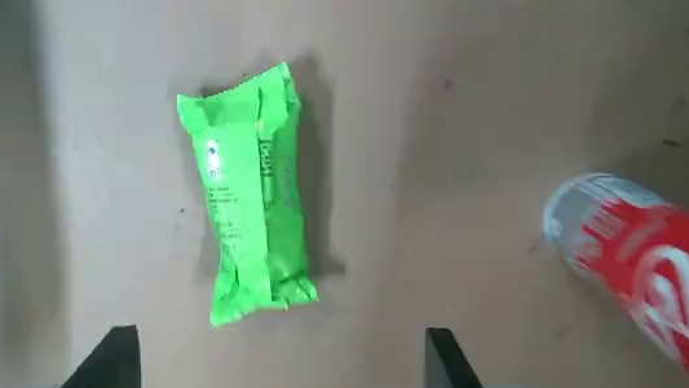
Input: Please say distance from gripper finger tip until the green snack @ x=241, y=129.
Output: 103 mm.
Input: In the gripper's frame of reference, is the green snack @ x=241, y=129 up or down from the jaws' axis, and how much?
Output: Up: 59 mm.
